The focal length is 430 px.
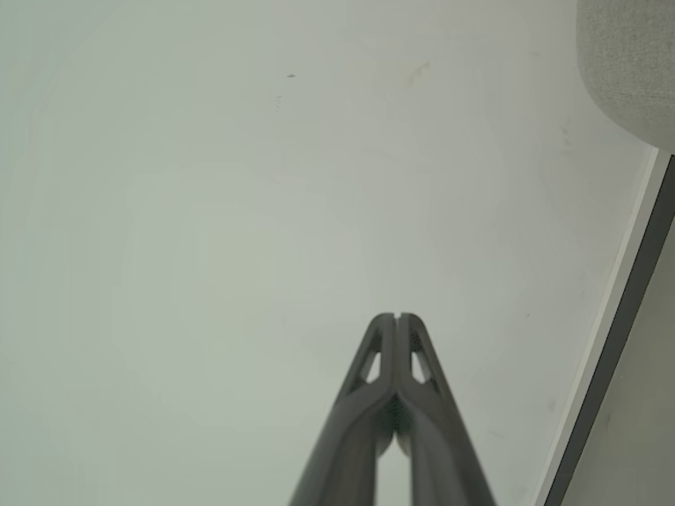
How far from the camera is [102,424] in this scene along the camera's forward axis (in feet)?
2.717

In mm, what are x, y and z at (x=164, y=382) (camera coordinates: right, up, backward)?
(-306, -230, -785)

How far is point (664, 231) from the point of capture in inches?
23.82

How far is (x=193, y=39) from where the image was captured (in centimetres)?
59.4

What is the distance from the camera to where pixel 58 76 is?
2.049 ft

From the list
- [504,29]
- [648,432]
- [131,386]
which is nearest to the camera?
[504,29]

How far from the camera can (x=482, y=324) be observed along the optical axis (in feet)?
2.270

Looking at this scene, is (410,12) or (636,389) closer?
(410,12)

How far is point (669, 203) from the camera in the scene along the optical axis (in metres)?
0.591

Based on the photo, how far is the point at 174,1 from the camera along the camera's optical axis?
581 millimetres

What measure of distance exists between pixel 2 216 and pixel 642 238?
0.970 meters

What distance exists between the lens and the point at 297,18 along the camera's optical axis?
0.574 meters

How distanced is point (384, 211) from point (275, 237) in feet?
0.551

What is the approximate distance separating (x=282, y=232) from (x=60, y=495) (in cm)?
75.6

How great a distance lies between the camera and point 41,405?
32.31 inches

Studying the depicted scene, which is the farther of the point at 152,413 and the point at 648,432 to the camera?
the point at 152,413

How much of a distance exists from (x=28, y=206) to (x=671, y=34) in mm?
787

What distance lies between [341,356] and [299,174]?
0.312 meters

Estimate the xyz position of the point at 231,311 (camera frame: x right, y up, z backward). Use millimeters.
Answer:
(-172, -98, -726)

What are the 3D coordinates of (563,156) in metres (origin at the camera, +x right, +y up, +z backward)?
(0.321, 0.141, -0.591)

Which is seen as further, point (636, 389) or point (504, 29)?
point (636, 389)

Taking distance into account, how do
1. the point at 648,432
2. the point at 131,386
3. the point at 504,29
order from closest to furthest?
the point at 504,29
the point at 648,432
the point at 131,386

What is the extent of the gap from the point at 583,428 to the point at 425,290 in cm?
43.4
